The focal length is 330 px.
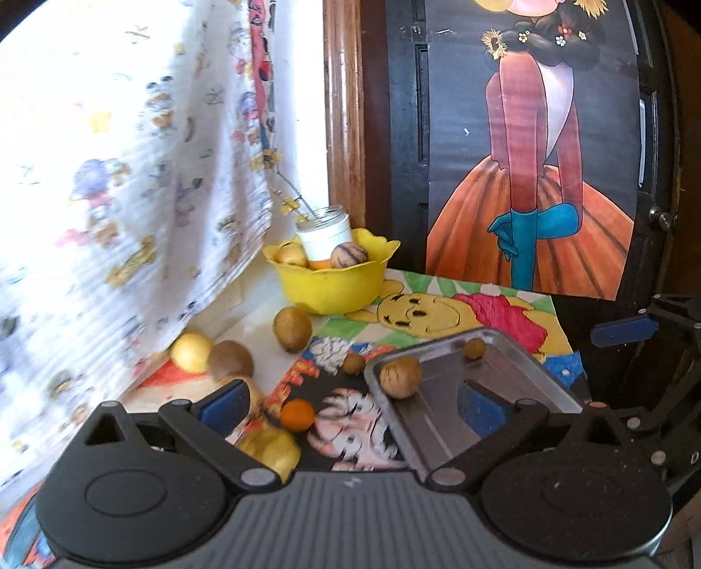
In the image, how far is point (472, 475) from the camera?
60mm

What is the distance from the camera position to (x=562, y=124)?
575 millimetres

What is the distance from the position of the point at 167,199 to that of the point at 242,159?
159 millimetres

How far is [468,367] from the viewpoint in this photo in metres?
0.377

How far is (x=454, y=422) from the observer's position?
1.000ft

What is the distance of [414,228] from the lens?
2.670 feet

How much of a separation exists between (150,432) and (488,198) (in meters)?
0.809

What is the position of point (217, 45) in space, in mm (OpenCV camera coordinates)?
(-186, -353, 311)

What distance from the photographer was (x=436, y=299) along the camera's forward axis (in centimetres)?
55.4

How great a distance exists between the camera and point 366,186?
60.8cm

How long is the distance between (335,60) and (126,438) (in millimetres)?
651

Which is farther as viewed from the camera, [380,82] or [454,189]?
[454,189]

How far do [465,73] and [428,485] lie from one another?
2.735ft

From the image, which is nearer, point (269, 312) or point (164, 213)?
point (164, 213)

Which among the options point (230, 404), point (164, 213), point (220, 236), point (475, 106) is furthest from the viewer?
point (475, 106)

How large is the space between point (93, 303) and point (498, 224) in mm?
814

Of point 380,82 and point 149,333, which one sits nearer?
point 149,333

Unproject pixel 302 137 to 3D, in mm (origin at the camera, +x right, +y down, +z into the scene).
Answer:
(-100, -328, 579)

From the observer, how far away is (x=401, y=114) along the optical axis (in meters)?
0.693

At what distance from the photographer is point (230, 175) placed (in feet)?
1.299

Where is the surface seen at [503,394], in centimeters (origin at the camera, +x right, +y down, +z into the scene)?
(16.8, 10.2, 32.8)

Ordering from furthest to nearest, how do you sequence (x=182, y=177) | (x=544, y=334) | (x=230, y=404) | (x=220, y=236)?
(x=544, y=334)
(x=220, y=236)
(x=182, y=177)
(x=230, y=404)

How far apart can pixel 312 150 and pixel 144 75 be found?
0.406 metres
